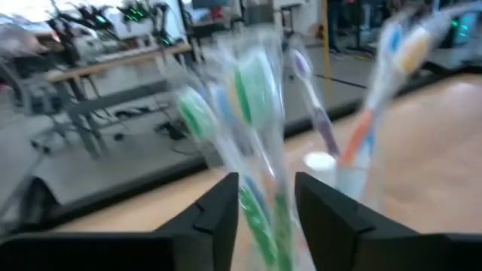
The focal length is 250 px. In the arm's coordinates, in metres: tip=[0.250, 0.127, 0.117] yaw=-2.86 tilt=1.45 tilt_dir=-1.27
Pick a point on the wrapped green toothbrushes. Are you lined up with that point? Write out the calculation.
Wrapped green toothbrushes: pixel (262, 211)
Spot straight below the gripper: (270, 243)
Gap right in the picture ≈ -0.003 m
Gap up in the picture ≈ 0.010 m
Picture right, in the arm's axes = (cos(yaw), sin(yaw)) = (cos(-2.86), sin(-2.86)) = (-0.961, -0.278)
Picture up, in the arm's axes = (-sin(yaw), cos(yaw)) = (0.278, -0.961)
Move = gap right × picture right + gap up × picture up = -0.003 × (-0.961, -0.278) + 0.010 × (0.278, -0.961) = (0.006, -0.009) m
Goal = tip + move = (0.250, 0.127) + (0.006, -0.009) = (0.256, 0.118) m
Length of the move = √(0.006² + (-0.009)²) = 0.011 m
Lined up (within 0.02 m)? 0.011 < 0.02, so yes
